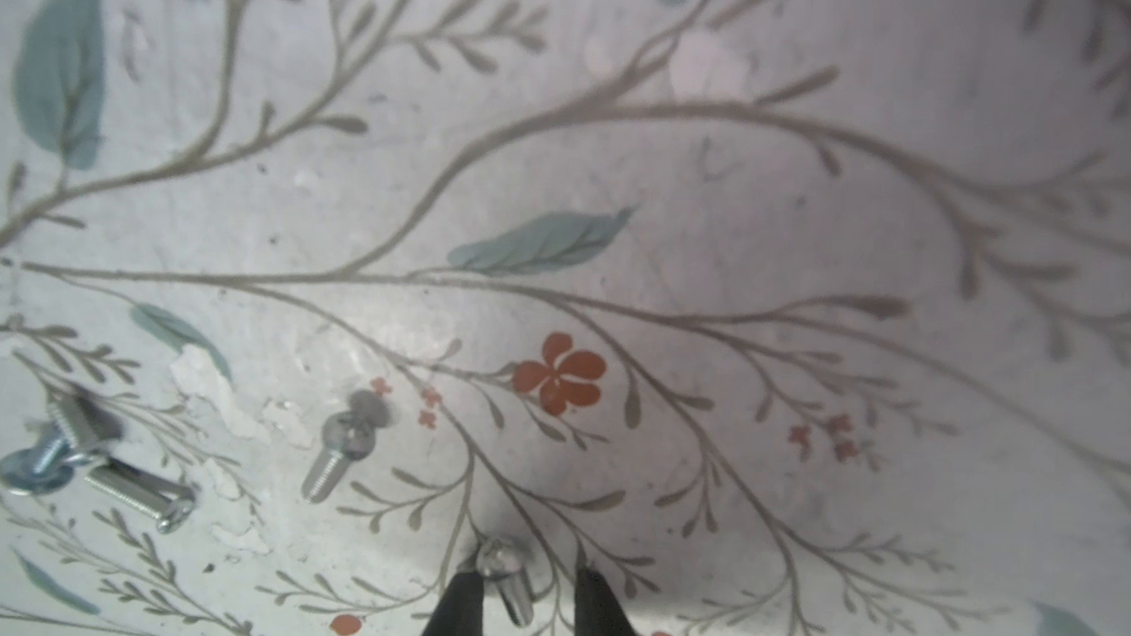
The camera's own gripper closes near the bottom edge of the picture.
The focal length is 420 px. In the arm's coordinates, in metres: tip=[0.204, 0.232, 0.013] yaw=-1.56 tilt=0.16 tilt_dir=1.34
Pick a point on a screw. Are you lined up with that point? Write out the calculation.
Screw: at (349, 438)
Spot straight below the gripper: (531, 585)
Gap right in the picture ≈ -0.036 m
Gap up in the picture ≈ 0.039 m
Picture right, in the arm's axes = (cos(yaw), sin(yaw)) = (cos(-1.56), sin(-1.56)) = (0.011, -1.000)
Picture up, in the arm's axes = (-sin(yaw), cos(yaw)) = (1.000, 0.011)
Move = gap right × picture right + gap up × picture up = -0.036 × (0.011, -1.000) + 0.039 × (1.000, 0.011) = (0.039, 0.036) m
Target = tip + move = (0.204, 0.232) + (0.039, 0.036) = (0.243, 0.268) m
Length of the move = √(0.039² + 0.036²) = 0.053 m
Lined up (within 0.02 m)? 0.053 ≥ 0.02, so no
